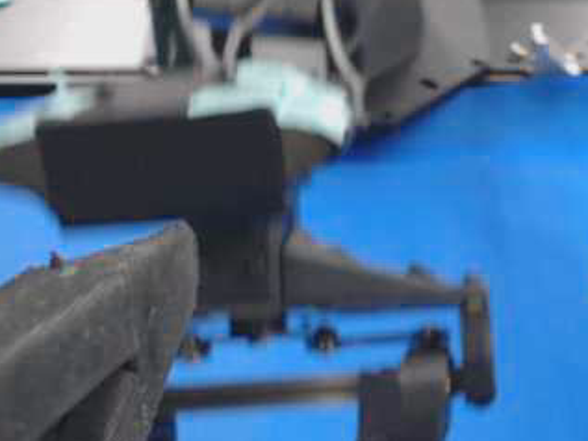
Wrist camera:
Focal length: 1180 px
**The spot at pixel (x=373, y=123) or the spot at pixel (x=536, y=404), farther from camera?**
the spot at pixel (x=373, y=123)

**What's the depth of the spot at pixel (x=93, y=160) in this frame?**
around 11.8 in

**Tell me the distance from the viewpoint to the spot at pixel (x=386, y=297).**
around 12.8 in

